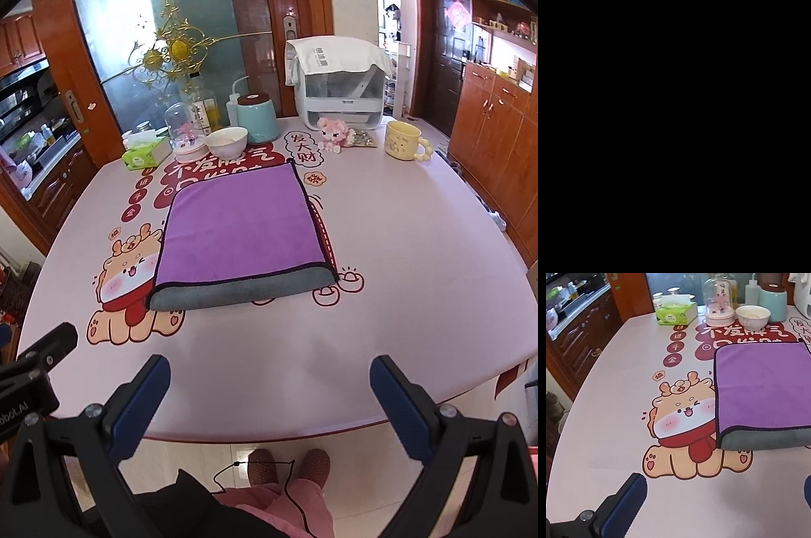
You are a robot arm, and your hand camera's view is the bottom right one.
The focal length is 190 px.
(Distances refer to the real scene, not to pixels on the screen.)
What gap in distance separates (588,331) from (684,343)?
1.428 meters

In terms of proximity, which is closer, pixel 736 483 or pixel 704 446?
pixel 736 483

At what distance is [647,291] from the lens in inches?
30.53

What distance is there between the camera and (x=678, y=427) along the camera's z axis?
1.299 ft

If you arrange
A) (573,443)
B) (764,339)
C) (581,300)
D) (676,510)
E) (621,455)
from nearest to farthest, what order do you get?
(676,510) < (621,455) < (573,443) < (764,339) < (581,300)

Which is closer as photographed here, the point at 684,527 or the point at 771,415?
the point at 684,527

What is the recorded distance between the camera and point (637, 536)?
0.275 metres

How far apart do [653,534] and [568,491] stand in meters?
0.236

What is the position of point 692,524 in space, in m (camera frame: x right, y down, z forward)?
(0.015, 0.193, 0.270)

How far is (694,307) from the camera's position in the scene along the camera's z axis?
67.5 centimetres

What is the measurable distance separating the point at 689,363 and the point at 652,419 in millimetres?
196

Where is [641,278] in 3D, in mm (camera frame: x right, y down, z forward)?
(-201, -572, 724)

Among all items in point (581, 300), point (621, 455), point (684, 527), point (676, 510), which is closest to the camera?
point (684, 527)

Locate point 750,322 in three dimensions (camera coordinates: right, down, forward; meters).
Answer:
(0.213, -0.266, 0.534)

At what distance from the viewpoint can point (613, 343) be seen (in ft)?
2.385

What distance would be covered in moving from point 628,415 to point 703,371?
0.714 feet

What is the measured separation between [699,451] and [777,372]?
27.8cm

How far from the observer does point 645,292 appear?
77.7cm

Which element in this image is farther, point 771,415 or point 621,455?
point 621,455

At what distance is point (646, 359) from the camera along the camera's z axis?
0.586 meters

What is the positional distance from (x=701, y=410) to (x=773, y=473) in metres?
0.198

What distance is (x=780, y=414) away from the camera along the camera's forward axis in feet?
1.154

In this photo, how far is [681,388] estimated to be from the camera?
46.5cm
